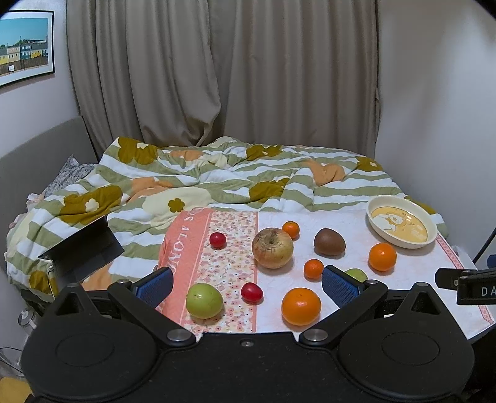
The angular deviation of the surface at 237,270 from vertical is 90°.
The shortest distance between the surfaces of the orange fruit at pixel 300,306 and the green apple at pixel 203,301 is 84 mm.
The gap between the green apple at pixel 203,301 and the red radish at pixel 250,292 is 36 mm.
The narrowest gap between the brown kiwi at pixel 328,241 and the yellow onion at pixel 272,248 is 60 mm.
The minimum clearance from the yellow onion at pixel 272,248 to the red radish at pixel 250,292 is 40 mm.
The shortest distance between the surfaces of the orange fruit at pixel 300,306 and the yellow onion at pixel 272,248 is 67 mm.
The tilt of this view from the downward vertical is 57°.
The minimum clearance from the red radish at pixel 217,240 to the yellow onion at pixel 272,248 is 73 mm.
